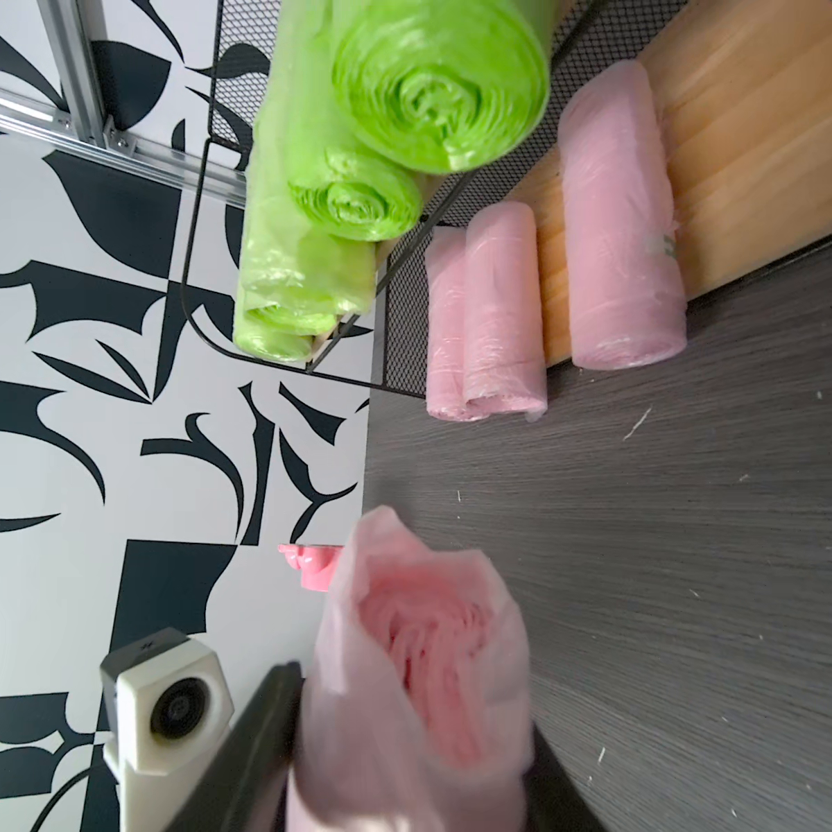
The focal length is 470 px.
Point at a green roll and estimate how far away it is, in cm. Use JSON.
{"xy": [442, 67], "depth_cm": 9.8}
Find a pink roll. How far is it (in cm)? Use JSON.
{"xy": [627, 290], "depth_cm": 21.5}
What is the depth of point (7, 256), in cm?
57.0
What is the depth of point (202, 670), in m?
0.175
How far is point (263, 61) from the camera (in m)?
0.500
